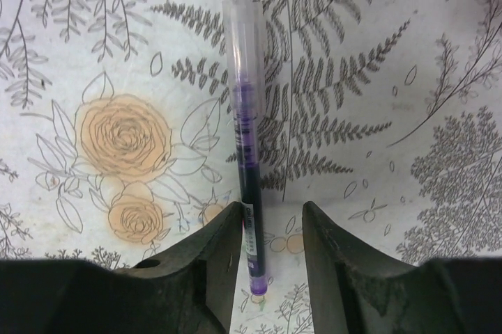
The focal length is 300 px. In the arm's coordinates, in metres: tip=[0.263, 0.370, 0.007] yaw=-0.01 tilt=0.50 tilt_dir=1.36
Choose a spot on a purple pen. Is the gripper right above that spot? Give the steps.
Purple pen: pixel (240, 26)
Going straight down, the gripper lands at: (271, 204)
Offset right in the image ~ -0.012 m
Offset up in the image ~ 0.082 m
Image right, in the arm's axes = (cos(yaw), sin(yaw)) = (cos(-0.01), sin(-0.01)) = (1.000, -0.010)
Image up, in the arm's axes = (-sin(yaw), cos(yaw)) = (0.010, 1.000)
Move = offset right * image right + offset up * image up = -0.012 * (1.000, -0.010) + 0.082 * (0.010, 1.000) = (-0.011, 0.082) m
New position = tip + move = (0.263, 0.370) + (-0.011, 0.082) = (0.252, 0.452) m
Distance to move = sqrt((-0.011)**2 + 0.082**2) = 0.083 m
Lined up (within 0.02 m)? 0.083 >= 0.02, so no
